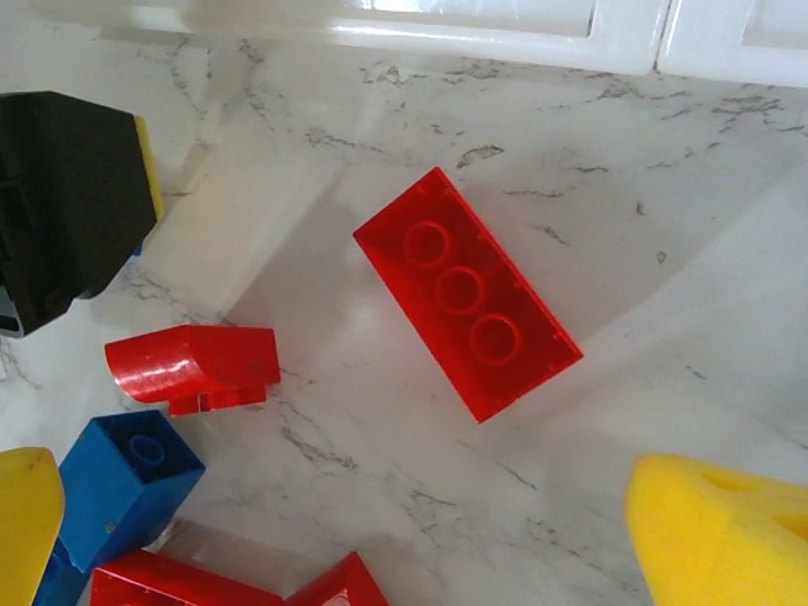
Input: In a mirrored copy of the camera image, which side of the blue brick at column 127, row 481 would the red three-stud brick at column 466, row 291 appear on: right or left?
Output: Left
Input: To set a cup down as far from the blue brick at column 127, row 481 as possible, which side of the image should it go on, right or left?
Output: Right
Input: Which is nearer to bumping into the top border of the picture: the blue brick at column 127, row 481 or the red three-stud brick at column 466, row 291?
Output: The red three-stud brick
